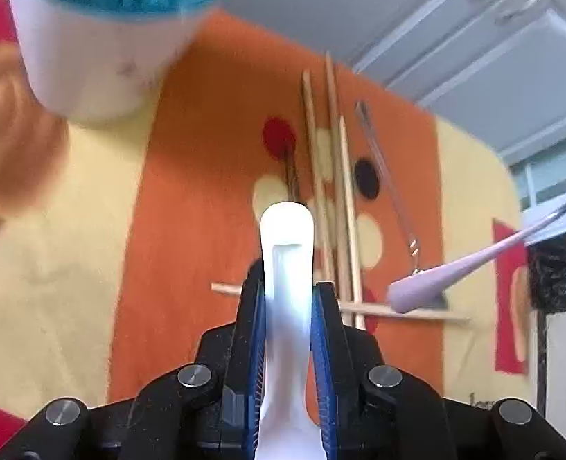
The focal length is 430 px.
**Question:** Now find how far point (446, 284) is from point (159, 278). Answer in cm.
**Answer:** Approximately 15.7 centimetres

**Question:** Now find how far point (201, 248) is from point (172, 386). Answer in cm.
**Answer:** Approximately 17.8 centimetres

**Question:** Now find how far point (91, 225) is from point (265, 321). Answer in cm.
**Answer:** Approximately 16.0 centimetres

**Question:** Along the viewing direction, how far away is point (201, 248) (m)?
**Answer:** Approximately 0.254 metres

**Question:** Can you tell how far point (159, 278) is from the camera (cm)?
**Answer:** Approximately 23.7 centimetres

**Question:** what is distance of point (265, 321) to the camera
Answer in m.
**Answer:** Approximately 0.106 metres

